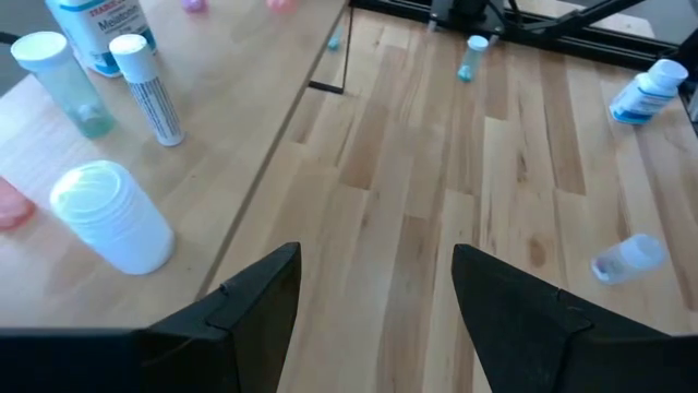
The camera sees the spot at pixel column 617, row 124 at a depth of 20.3 inches.
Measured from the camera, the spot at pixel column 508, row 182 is 17.3 inches away.
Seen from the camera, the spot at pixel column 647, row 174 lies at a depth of 18.4 inches.
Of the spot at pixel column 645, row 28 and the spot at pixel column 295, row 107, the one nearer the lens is the spot at pixel column 295, row 107.
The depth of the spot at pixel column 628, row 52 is 23.2 inches.
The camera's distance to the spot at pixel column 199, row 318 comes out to 2.4 inches.
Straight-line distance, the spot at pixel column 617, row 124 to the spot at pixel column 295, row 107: 19.7 inches.
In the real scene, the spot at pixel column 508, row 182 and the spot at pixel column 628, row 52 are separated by 15.2 inches, point to point.
